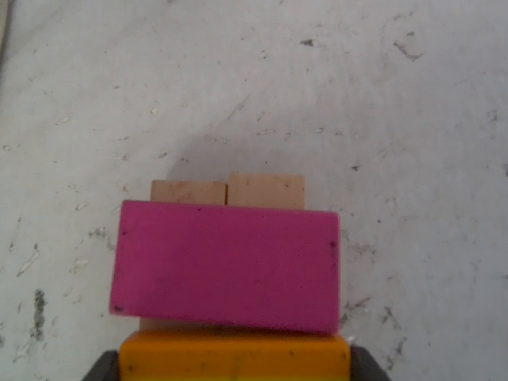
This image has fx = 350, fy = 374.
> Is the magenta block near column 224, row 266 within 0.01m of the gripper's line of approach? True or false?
false
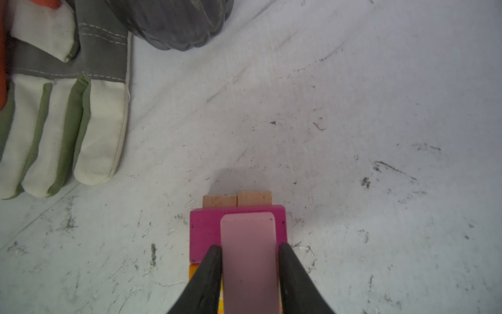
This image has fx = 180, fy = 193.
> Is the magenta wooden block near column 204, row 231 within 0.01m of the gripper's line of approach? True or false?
false
